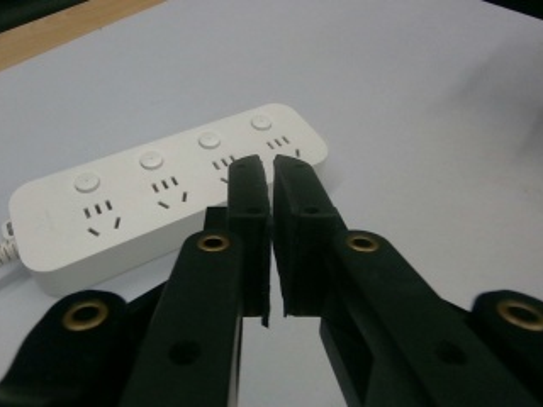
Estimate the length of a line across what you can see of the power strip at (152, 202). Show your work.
True size ≈ 20.2 cm
Edge pixels: (19, 247), (325, 146)
Size in pixels = √((325 − 19)² + (247 − 146)²) = 322 px
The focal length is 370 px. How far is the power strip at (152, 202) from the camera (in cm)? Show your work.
Distance from the camera = focal length × true size ÷ size in pixels = 370 × 20.2 ÷ 322 = 23.2 cm
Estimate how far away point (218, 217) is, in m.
0.094
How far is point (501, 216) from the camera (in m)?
0.272
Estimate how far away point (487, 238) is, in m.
0.259
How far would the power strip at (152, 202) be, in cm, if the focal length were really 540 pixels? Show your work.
Distance from the camera = focal length × true size ÷ size in pixels = 540 × 20.2 ÷ 322 = 33.9 cm
